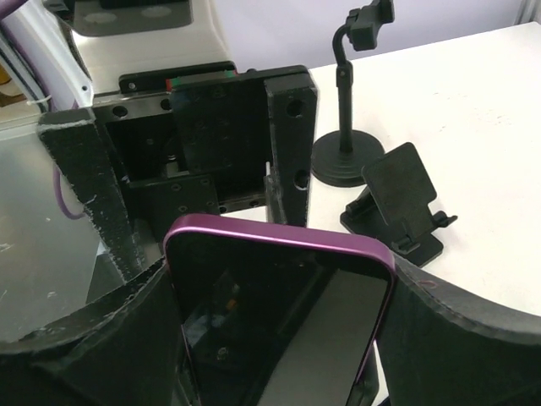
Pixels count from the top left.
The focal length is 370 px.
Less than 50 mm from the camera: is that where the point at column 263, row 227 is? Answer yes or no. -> no
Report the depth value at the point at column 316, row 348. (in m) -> The camera is 0.117 m from the point at column 316, row 348.
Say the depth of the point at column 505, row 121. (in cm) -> Around 54.1 cm.
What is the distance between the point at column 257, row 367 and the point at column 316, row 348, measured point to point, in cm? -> The distance is about 2.3 cm.
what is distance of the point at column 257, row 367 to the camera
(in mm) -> That's 125 mm.
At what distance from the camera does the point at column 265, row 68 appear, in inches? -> The camera is 30.0 in from the point at column 265, row 68.
